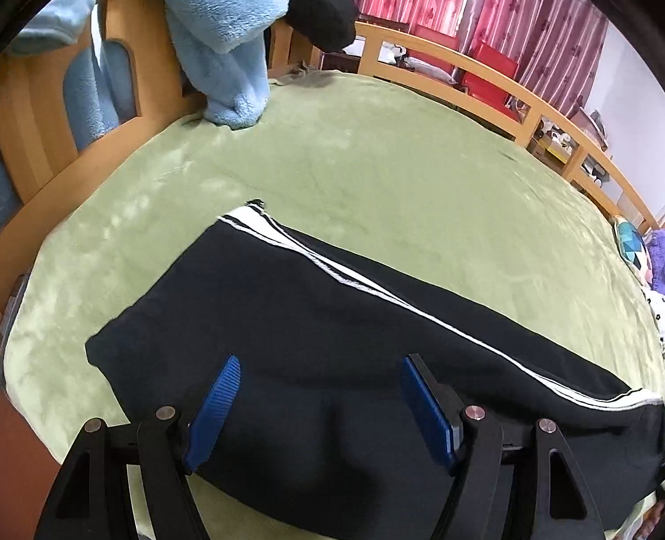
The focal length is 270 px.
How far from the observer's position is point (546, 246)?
418mm

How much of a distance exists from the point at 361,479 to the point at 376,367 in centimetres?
7.8

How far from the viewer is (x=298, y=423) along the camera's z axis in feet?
0.48

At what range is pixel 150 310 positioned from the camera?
0.18m

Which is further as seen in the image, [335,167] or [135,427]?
[335,167]

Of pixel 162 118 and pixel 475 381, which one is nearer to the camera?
pixel 475 381

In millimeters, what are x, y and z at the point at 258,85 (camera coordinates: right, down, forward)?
(-143, -376, 447)

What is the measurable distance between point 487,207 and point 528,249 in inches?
4.21

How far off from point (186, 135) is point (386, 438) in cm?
50.7

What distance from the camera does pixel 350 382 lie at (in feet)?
0.56

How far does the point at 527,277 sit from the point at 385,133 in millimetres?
404

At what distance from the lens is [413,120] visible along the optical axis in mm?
648

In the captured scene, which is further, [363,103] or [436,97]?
[436,97]

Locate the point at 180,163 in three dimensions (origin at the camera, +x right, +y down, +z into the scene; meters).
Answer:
(-0.222, -0.163, 0.338)

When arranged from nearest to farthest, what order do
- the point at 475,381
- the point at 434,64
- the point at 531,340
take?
the point at 475,381, the point at 531,340, the point at 434,64

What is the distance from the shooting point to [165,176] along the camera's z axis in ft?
1.02

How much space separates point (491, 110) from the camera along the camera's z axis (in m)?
0.77

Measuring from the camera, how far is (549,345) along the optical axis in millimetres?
237

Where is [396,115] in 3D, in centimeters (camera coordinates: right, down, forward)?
(17.5, -41.7, 64.1)

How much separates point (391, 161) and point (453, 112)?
23.41 inches

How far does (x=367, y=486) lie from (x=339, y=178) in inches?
14.51

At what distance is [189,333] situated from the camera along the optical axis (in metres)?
0.17

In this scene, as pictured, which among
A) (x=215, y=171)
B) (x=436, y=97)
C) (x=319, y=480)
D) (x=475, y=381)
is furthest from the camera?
(x=436, y=97)
